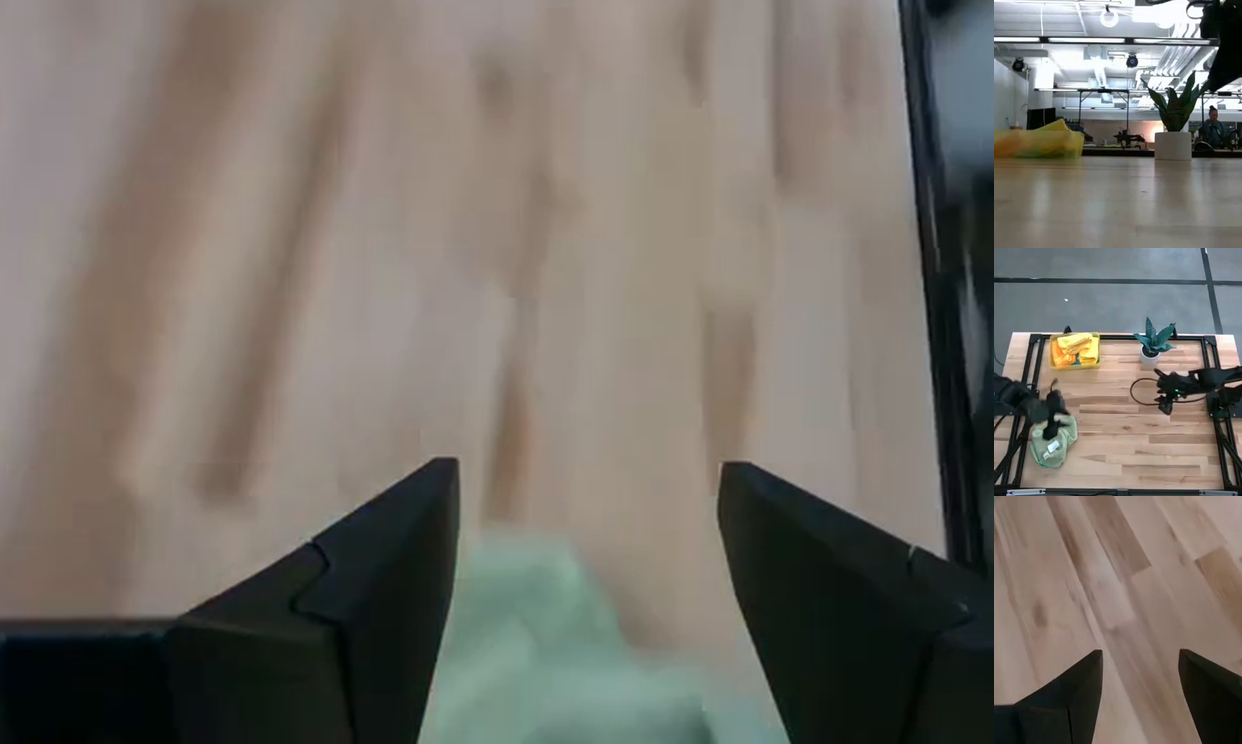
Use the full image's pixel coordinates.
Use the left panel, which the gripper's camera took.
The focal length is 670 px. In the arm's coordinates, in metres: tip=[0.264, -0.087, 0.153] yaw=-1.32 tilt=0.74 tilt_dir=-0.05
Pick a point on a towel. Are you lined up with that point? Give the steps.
Towel: at (521, 645)
Going straight down, the gripper lands at: (456, 572)
Offset right in the image: about 0.027 m
Offset up in the image: about -0.029 m
Image right, in the arm's axes = (cos(yaw), sin(yaw)) = (cos(-1.32), sin(-1.32)) = (0.248, -0.969)
Image up, in the arm's axes = (-sin(yaw), cos(yaw)) = (0.969, 0.248)
Move = offset right * image right + offset up * image up = 0.027 * (0.248, -0.969) + (-0.029) * (0.969, 0.248) = (-0.021, -0.033) m
Target = tip + move = (0.264, -0.087) + (-0.021, -0.033) = (0.243, -0.120) m
Distance to move = sqrt((-0.021)^2 + (-0.033)^2) = 0.039 m
Lined up (within 0.02 m)? 0.039 >= 0.02, so no
